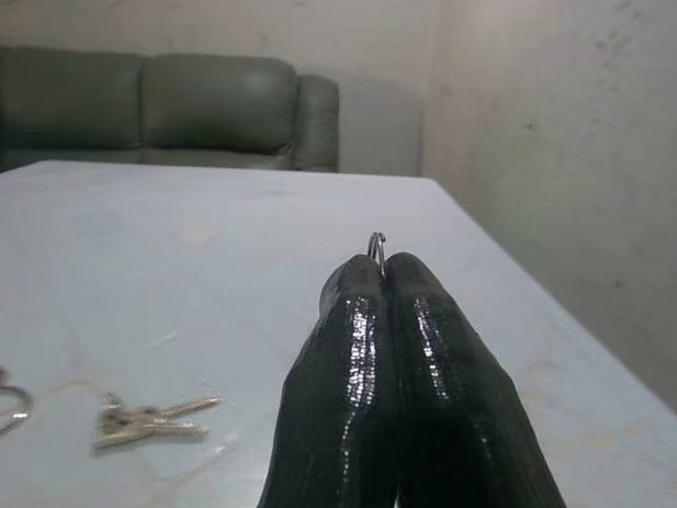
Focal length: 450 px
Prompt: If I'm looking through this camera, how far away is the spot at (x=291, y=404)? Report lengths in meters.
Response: Roughly 0.062 meters.

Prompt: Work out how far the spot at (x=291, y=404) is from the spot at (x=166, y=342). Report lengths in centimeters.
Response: Just about 28.1 centimeters.

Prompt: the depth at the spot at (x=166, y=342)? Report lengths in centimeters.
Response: Close to 31.5 centimeters.

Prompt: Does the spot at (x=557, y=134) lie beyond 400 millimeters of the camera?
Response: yep

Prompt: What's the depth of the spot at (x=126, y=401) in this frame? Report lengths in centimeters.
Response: The camera is 25.7 centimeters from the spot at (x=126, y=401).

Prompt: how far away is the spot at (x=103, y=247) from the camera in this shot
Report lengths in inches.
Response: I'd say 18.4 inches.

